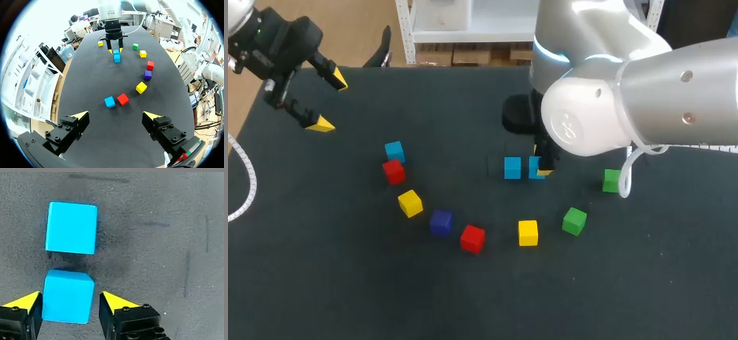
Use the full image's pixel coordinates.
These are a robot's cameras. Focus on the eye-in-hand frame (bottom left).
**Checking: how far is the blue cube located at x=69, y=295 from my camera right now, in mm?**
Maybe 94 mm.

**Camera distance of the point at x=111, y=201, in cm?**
Roughly 12.9 cm from the viewpoint.

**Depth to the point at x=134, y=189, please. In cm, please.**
I'd estimate 13.4 cm.

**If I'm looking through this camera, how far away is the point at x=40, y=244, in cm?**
11.6 cm.

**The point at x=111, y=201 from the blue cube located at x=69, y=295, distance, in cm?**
I'd say 8.1 cm.

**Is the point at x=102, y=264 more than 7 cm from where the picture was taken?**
yes

